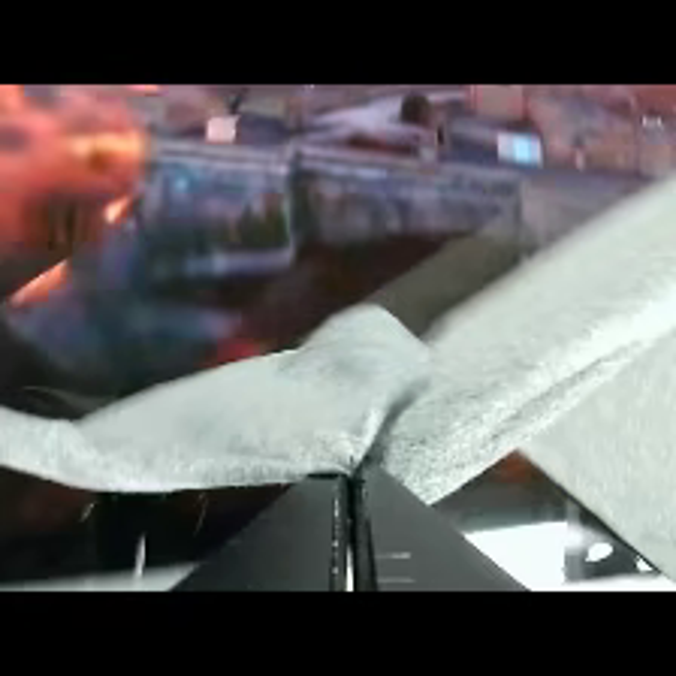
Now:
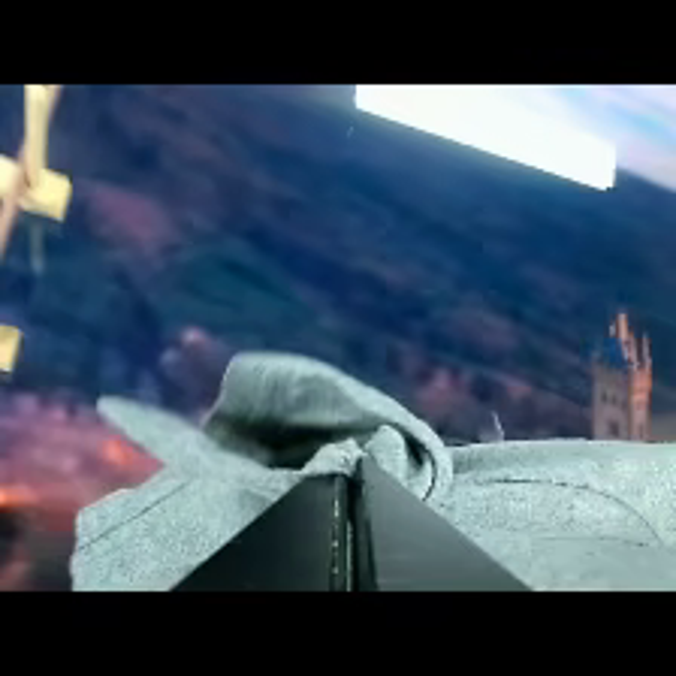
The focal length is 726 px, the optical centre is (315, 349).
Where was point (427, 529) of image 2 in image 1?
on the gripper
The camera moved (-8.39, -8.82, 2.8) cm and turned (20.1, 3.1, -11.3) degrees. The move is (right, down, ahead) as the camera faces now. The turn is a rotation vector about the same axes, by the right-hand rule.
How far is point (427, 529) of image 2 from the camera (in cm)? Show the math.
Match in image 1: it moves with the camera, so can't triangulate
Depth ≈ 11.9 cm
